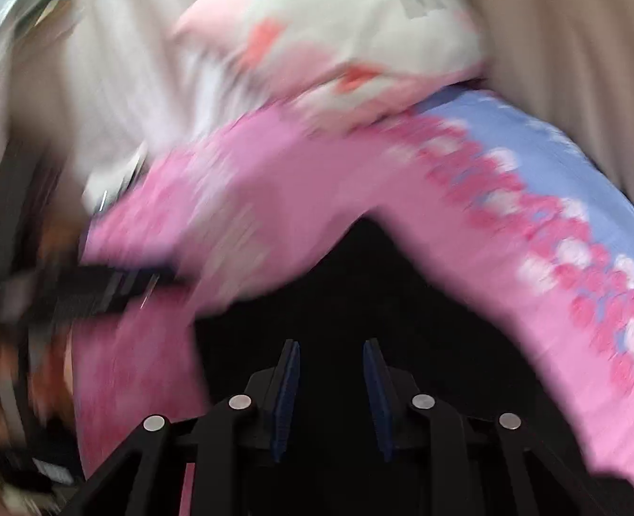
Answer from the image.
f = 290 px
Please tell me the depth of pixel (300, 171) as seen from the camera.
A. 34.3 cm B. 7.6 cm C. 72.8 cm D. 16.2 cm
A

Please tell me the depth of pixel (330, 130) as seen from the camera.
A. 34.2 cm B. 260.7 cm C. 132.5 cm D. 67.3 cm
A

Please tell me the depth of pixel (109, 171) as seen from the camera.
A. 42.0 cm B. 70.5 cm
A

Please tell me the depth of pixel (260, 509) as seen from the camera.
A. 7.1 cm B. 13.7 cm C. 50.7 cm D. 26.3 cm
B

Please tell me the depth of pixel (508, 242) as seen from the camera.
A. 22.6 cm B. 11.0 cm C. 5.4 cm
A

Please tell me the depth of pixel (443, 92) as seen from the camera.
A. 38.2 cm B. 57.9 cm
A

